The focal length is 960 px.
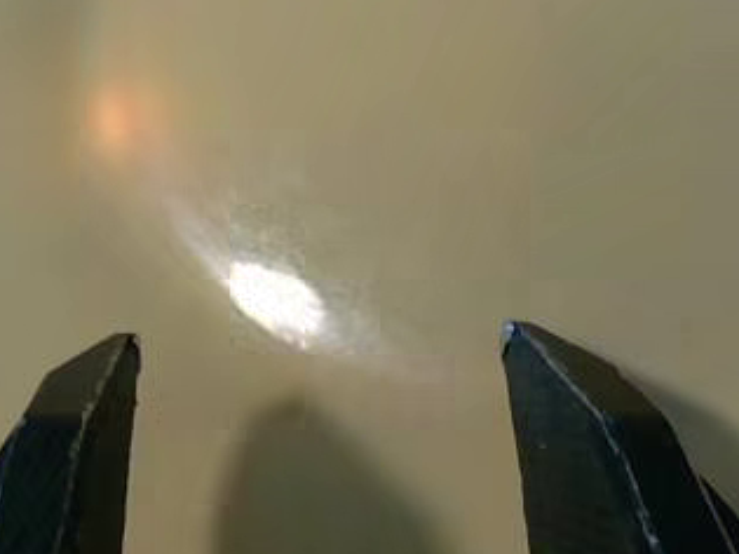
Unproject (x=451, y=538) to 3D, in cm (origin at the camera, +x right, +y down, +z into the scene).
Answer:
(0.9, 3.0, 11.3)

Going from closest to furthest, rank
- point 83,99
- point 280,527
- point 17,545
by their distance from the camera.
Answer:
point 17,545 → point 280,527 → point 83,99

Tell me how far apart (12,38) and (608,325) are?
0.355 feet

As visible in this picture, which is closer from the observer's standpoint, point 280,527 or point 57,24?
point 280,527

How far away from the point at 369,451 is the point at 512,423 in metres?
0.019

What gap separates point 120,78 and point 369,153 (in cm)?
4.9

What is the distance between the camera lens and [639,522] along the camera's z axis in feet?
0.261

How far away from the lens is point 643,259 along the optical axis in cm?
11.6

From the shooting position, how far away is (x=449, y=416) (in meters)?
0.121

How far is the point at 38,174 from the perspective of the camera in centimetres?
15.0

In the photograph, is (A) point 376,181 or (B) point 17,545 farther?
(A) point 376,181

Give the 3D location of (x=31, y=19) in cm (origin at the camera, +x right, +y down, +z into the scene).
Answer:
(-5.8, -4.5, 15.8)

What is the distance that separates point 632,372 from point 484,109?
1.55 inches

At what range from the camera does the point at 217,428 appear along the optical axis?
0.413 feet

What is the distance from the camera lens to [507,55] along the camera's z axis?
0.423 ft

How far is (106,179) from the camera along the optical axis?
0.150 m

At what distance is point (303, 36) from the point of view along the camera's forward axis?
0.144 m

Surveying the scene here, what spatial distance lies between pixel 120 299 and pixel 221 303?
0.052 ft

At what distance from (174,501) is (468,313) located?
4.4cm

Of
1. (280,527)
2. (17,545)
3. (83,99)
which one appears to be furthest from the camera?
(83,99)

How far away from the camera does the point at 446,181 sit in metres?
0.129

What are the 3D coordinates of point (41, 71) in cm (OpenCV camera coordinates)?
(-5.6, -3.5, 15.6)

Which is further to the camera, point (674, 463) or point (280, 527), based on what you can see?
point (280, 527)
